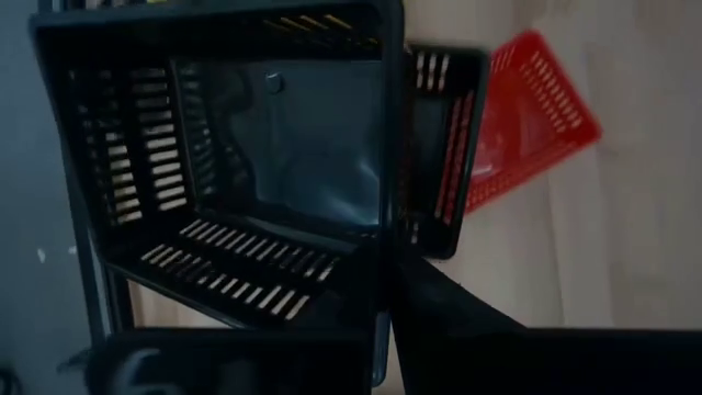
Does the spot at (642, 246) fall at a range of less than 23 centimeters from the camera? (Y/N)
N.

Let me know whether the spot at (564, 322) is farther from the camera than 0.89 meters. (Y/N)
N.

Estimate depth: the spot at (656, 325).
34.8 centimeters.

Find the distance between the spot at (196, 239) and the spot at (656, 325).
42.8 centimeters.

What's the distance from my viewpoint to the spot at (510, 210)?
36.9 centimeters.

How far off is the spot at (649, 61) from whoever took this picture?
33.7 centimeters.

